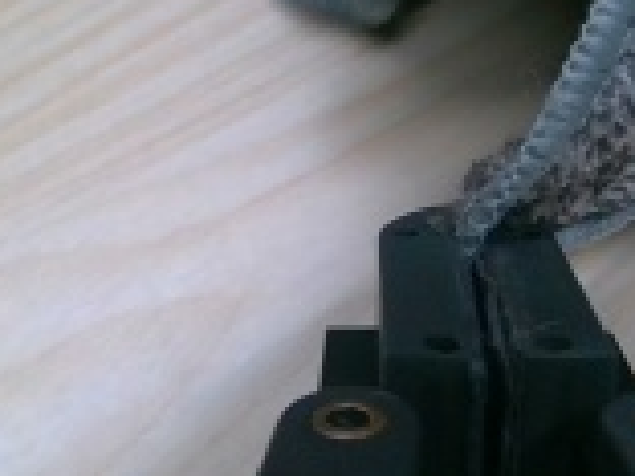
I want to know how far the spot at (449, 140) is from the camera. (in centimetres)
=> Roughly 16.1 centimeters.
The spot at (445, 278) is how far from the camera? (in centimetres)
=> About 9.4 centimeters from the camera.
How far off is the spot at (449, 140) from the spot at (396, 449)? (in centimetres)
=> Roughly 10.0 centimeters.
